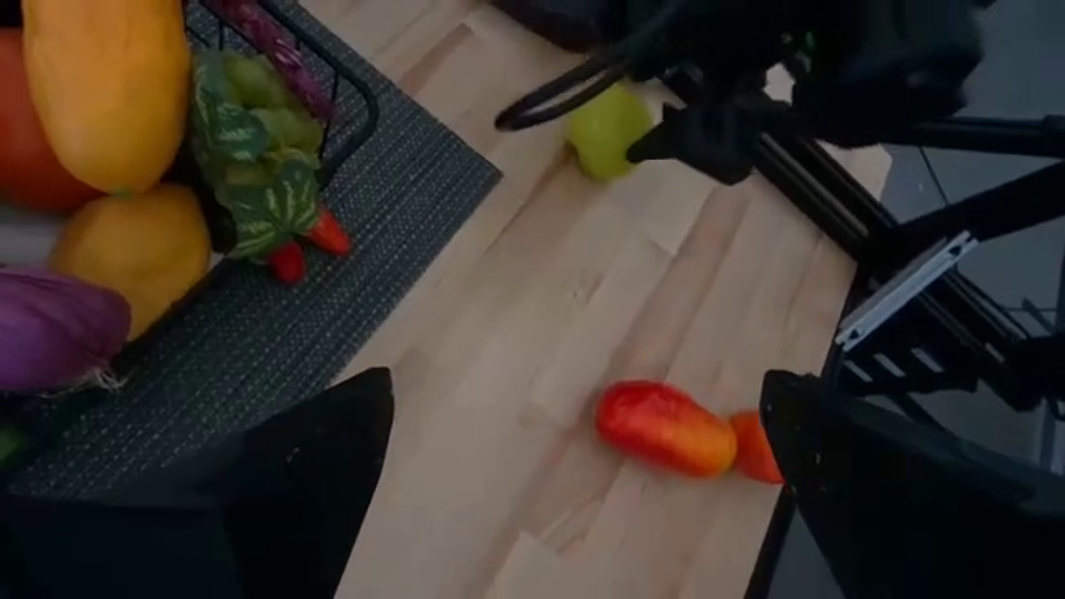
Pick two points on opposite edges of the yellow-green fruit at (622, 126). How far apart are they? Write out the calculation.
True span ~ 6.6 cm
Edge pixels: (580, 156), (647, 110)
Span in the image = sqrt((647 - 580)**2 + (156 - 110)**2) = 81 px
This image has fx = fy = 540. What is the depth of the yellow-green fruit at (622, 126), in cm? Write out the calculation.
Distance = focal length * true span / span in the image = 540 * 6.6 / 81 = 44.0 cm
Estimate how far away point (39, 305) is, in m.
0.18
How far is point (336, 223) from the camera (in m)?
0.37
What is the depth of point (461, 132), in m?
0.44
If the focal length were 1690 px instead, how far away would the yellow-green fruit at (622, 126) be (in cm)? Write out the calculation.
Distance = focal length * true span / span in the image = 1690 * 6.6 / 81 = 137.7 cm
